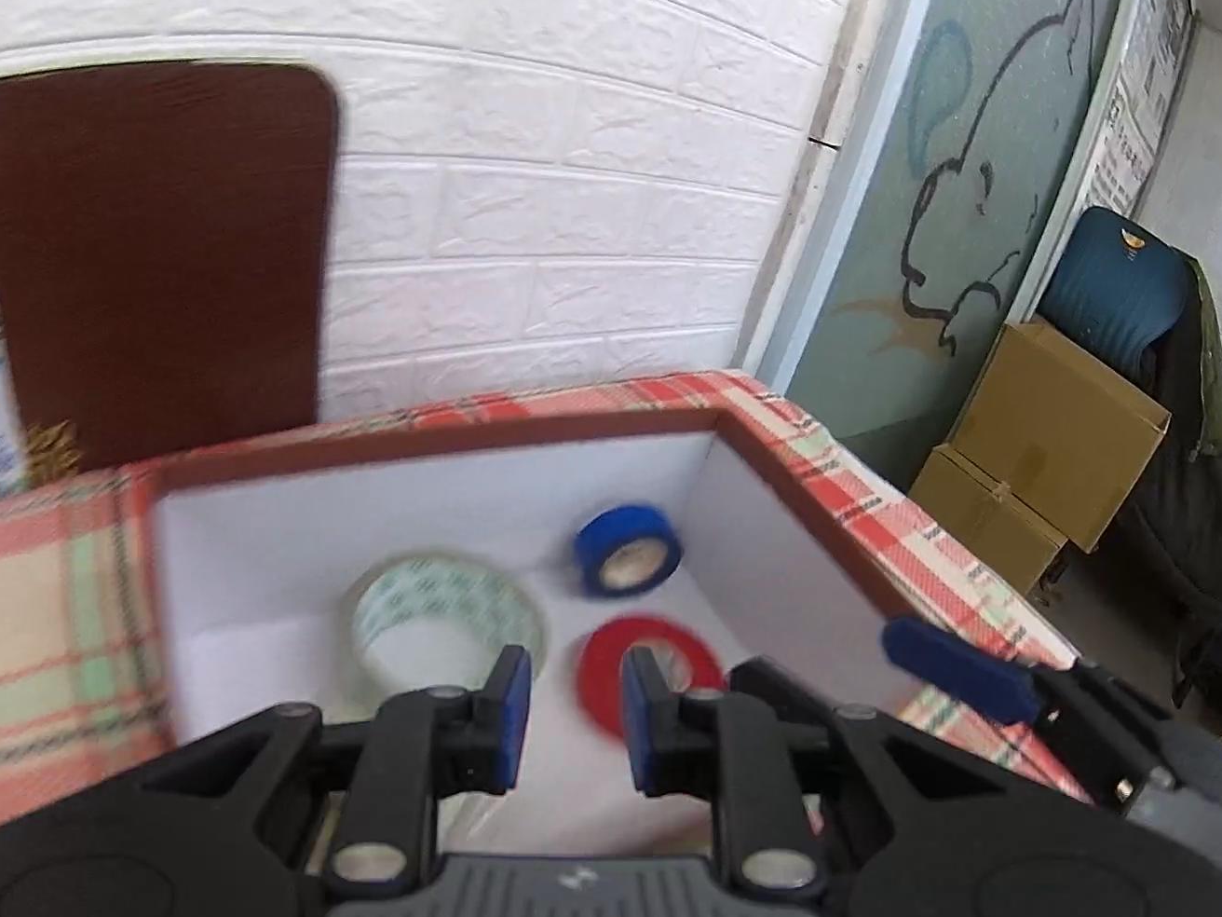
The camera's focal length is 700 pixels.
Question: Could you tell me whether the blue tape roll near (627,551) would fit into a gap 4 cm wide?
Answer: no

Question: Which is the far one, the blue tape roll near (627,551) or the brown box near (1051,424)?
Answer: the brown box

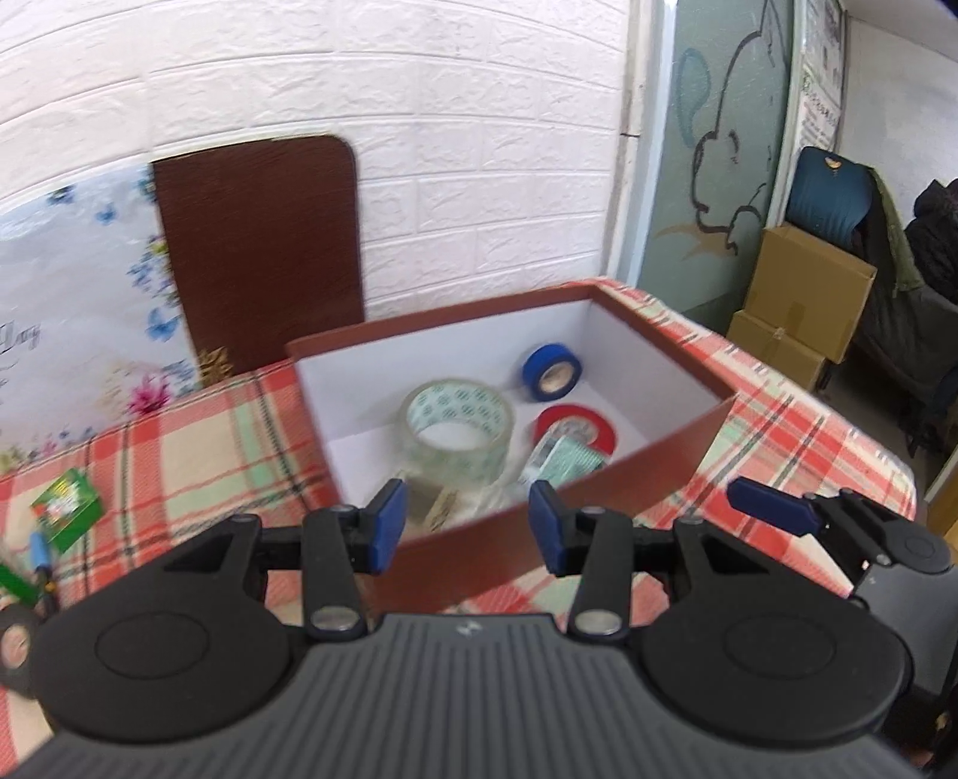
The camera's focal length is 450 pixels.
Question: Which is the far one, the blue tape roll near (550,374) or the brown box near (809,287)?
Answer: the brown box

